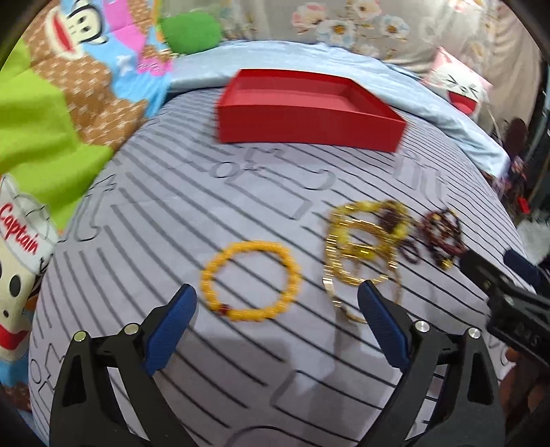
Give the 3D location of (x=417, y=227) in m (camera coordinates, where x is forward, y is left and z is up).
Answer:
(0.175, -0.141, -0.004)

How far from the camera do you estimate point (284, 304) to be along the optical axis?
127 mm

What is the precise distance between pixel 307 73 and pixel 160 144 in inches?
12.52

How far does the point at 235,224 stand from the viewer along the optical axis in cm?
16.7

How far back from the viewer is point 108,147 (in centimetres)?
23.0

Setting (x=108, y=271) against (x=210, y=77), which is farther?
(x=210, y=77)

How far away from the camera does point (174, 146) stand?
0.234 meters

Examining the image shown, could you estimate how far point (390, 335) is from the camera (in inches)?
2.76

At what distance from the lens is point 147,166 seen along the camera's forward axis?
20.8 centimetres

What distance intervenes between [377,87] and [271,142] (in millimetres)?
384

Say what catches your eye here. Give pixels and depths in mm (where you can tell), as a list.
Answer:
- yellow bead bracelet (252,281)
- cartoon monkey quilt (52,103)
- empty red box (309,110): 206 mm

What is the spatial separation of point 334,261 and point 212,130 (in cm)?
23.1

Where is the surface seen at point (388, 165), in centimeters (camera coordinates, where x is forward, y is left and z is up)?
(23.2, -14.3, 7.2)

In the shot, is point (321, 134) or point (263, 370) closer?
point (263, 370)

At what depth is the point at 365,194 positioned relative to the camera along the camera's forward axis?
19.7 cm

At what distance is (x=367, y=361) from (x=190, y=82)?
53.2 centimetres

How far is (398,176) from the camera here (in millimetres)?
221

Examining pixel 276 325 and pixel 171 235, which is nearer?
pixel 276 325
